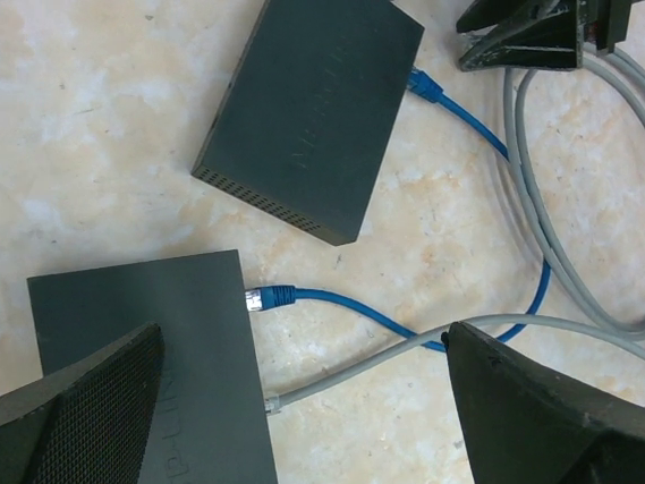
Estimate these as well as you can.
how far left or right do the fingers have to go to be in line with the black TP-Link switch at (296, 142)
About 0.6 cm to the left.
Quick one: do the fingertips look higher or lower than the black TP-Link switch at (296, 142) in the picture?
In the picture, the fingertips appear lower than the black TP-Link switch at (296, 142).
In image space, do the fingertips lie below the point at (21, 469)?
No.
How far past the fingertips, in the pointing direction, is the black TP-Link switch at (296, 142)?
Looks like 15.4 cm.
